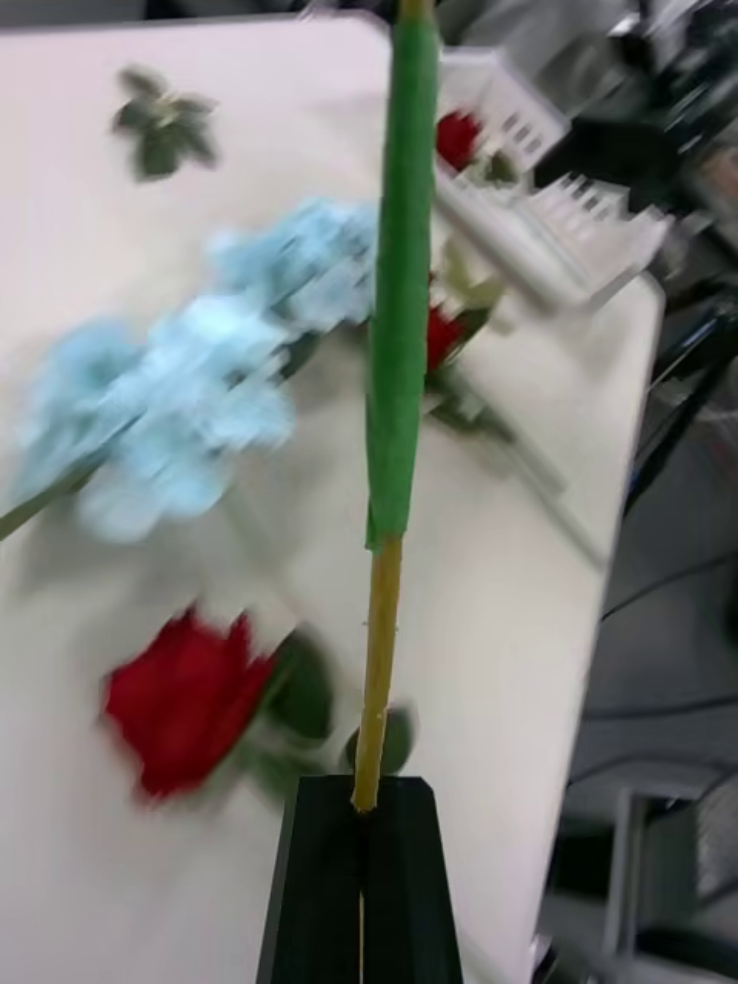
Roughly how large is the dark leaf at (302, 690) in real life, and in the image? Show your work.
Actual size: about 5.1 cm
Edge pixels: (292, 731), (314, 643)
Size in the image = sqrt((314 - 292)^2 + (731 - 643)^2) = 91 px
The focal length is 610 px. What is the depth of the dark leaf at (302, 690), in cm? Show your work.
Distance from the camera = focal length * actual size / size in the image = 610 * 5.1 / 91 = 34.2 cm
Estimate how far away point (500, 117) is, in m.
0.922
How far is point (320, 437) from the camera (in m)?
0.469
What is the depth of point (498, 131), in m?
0.935
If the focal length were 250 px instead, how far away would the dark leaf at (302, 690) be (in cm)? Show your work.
Distance from the camera = focal length * actual size / size in the image = 250 * 5.1 / 91 = 14.0 cm
